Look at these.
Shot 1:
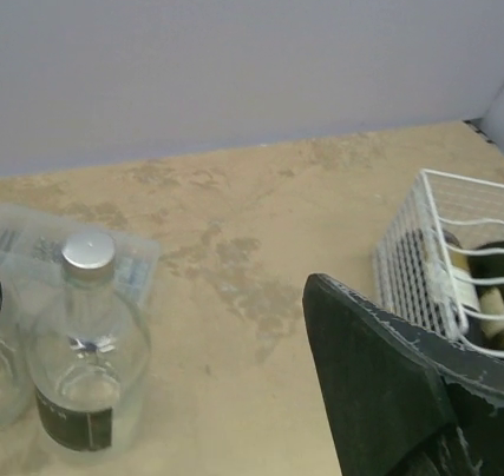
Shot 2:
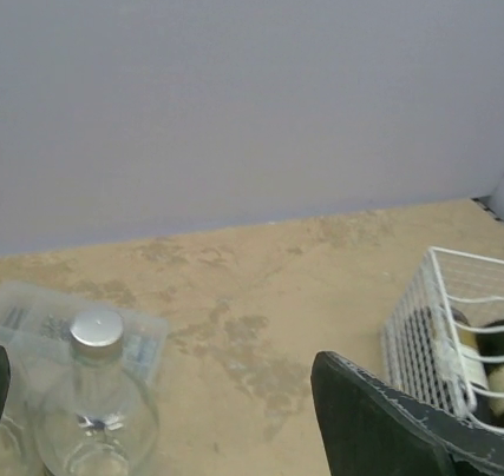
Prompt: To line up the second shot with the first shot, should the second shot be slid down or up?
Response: up

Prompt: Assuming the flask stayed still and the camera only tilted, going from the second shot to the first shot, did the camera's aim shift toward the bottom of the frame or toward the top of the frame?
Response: toward the bottom of the frame

